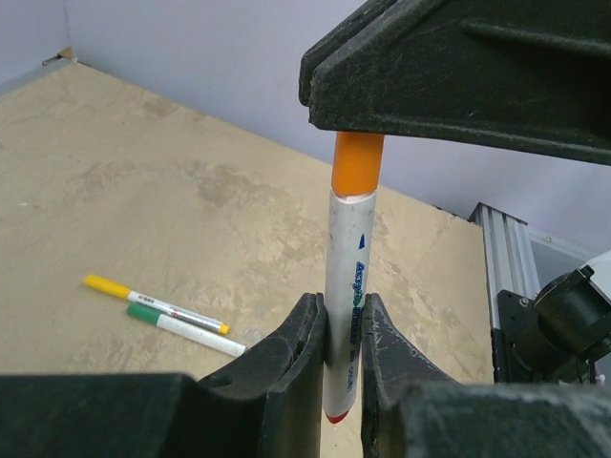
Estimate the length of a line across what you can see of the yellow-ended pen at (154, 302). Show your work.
True span ≈ 14.2 cm
Opposite edges: (85, 278), (227, 329)
Span in pixels = sqrt((227 - 85)^2 + (329 - 278)^2) = 151 px
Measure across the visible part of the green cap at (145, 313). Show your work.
True span ≈ 3.0 cm
Opposite edges: (128, 307), (158, 319)
Span in pixels = sqrt((158 - 128)^2 + (319 - 307)^2) = 32 px
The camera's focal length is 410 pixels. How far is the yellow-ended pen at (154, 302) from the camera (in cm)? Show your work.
Depth = focal length * true span / span in pixels = 410 * 14.2 / 151 = 38.6 cm
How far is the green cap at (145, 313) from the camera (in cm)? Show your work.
Depth = focal length * true span / span in pixels = 410 * 3.0 / 32 = 38.4 cm
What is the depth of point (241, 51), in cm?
62.4
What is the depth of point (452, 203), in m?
0.748
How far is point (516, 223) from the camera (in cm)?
74.2
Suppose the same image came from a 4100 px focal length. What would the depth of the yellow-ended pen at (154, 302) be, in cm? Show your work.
Depth = focal length * true span / span in pixels = 4100 * 14.2 / 151 = 385.6 cm
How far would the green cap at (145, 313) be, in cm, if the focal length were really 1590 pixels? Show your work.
Depth = focal length * true span / span in pixels = 1590 * 3.0 / 32 = 149.1 cm
